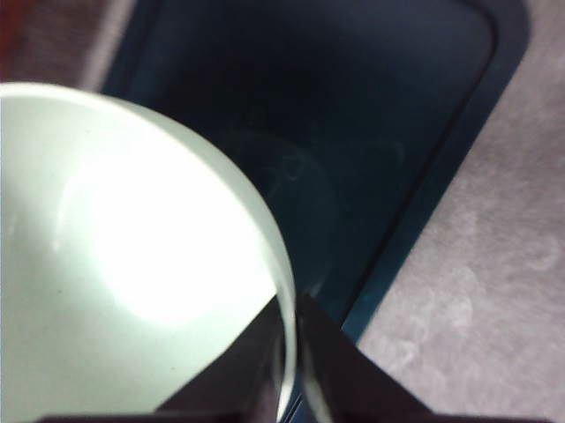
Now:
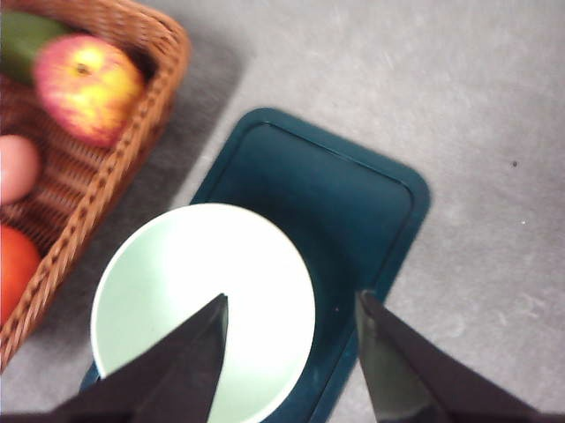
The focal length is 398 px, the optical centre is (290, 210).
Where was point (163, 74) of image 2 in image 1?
out of view
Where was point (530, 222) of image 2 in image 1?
out of view
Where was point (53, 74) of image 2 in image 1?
out of view
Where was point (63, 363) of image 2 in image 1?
out of view
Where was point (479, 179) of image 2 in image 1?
out of view
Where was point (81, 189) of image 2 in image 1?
out of view
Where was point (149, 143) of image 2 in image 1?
out of view
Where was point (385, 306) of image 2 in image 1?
[430, 224]
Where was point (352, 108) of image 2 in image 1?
out of view
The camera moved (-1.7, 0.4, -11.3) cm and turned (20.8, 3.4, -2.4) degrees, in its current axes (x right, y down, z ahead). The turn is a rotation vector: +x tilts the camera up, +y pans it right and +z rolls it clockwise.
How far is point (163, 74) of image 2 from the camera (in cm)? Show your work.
Match in image 1: out of view, so can't triangulate
Depth ~ 26.9 cm
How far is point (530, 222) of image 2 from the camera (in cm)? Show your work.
Match in image 1: out of view, so can't triangulate
Depth ~ 28.0 cm
